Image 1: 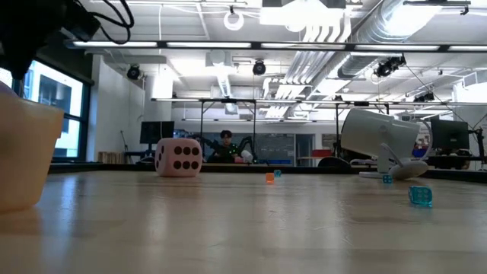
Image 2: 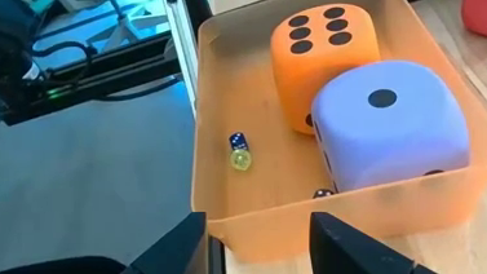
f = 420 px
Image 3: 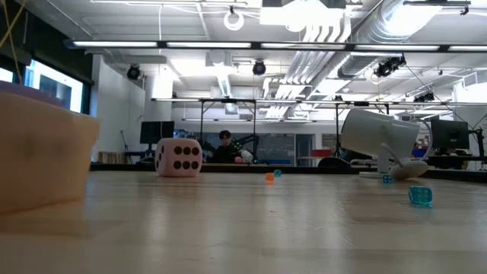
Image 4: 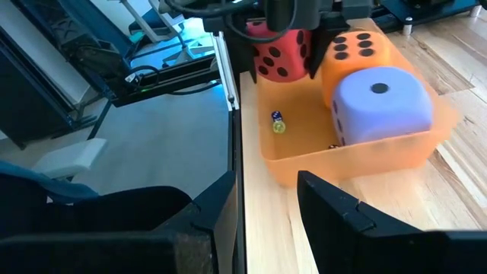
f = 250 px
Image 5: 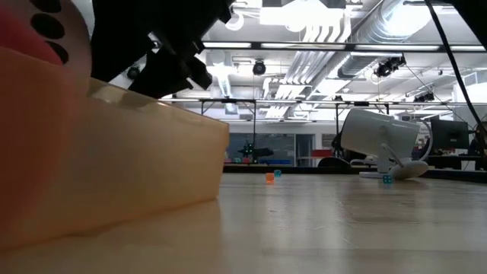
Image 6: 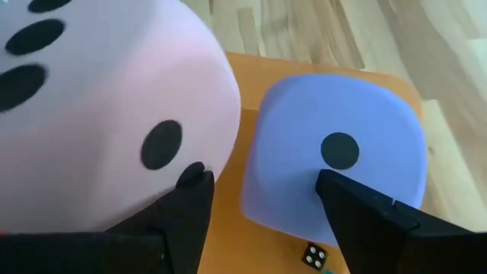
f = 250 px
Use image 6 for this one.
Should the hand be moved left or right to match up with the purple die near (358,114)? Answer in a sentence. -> I'd say right.
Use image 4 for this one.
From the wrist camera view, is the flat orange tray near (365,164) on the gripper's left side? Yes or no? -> no
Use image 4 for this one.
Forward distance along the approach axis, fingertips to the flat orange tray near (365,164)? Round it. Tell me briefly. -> 13 cm along the approach axis.
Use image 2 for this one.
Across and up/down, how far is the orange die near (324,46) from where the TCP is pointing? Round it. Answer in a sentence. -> Move 6 cm to the right and 2 cm up to align with the orange die near (324,46).
